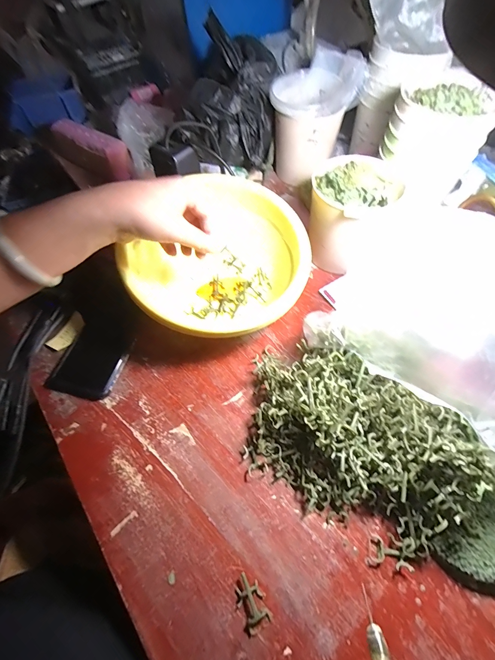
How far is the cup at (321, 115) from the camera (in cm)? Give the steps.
Edges: (349, 51), (289, 185)
True span ~ 25.2 cm
Span in the image = sqrt((349 - 289)**2 + (185 - 51)**2) = 147 px
Focal length ~ 300 px
Distance = focal length * true span / span in the image = 300 * 25.2 / 147 = 51.4 cm
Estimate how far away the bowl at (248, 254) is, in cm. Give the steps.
Edges: (114, 255), (312, 255)
True span ~ 26.0 cm
Span in the image = 312 - 114 = 198 px
Distance = focal length * true span / span in the image = 300 * 26.0 / 198 = 39.4 cm
